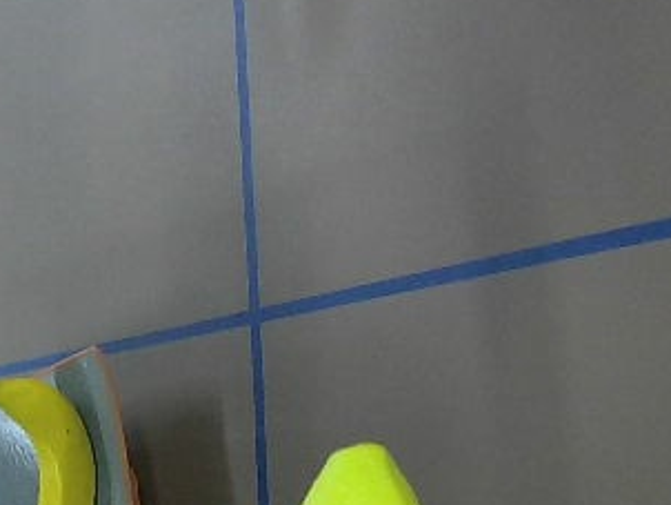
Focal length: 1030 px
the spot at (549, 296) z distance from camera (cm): 56
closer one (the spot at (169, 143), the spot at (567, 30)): spot at (567, 30)
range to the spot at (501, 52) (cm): 60
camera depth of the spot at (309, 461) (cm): 67
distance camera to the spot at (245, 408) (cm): 71
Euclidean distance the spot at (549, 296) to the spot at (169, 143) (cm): 36
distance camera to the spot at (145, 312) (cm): 80
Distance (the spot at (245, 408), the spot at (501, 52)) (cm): 29
